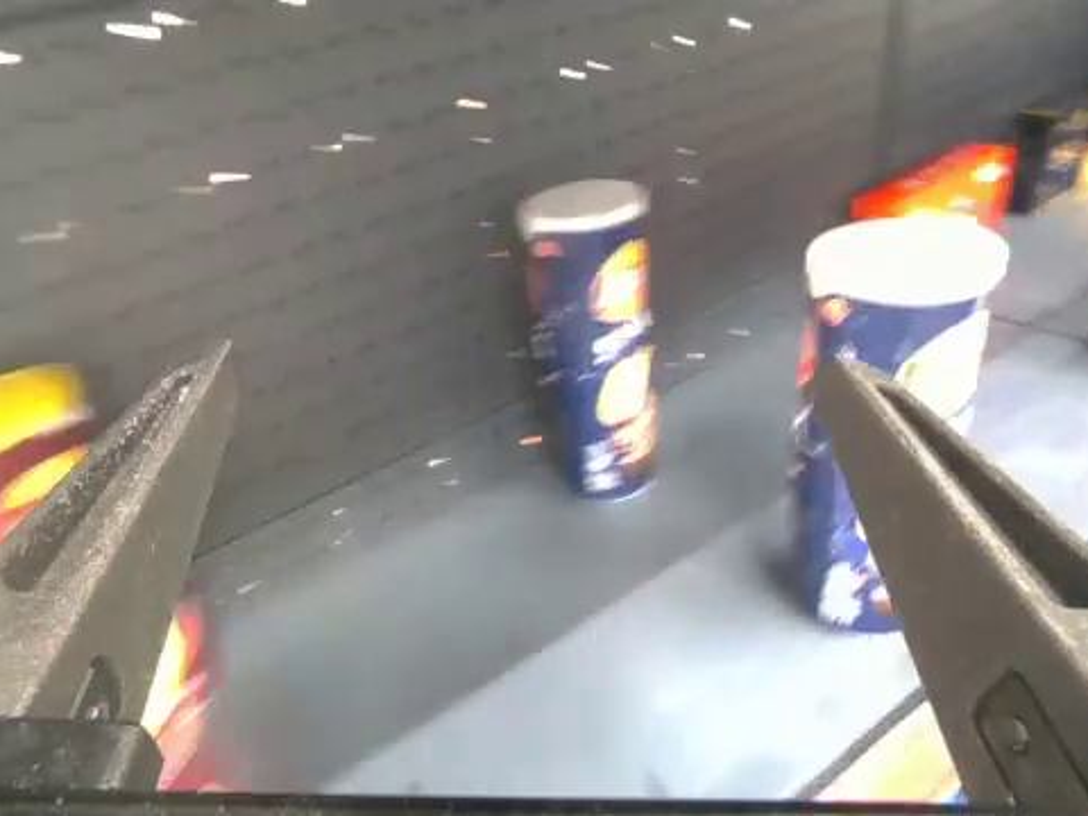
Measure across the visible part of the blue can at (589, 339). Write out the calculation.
Real size ≈ 7.2 cm
Edges: (532, 342), (647, 337)
Size in pixels = √((647 - 532)² + (342 - 337)²) = 115 px
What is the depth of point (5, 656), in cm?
6.8
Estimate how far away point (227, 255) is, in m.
0.405
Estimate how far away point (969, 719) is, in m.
0.085
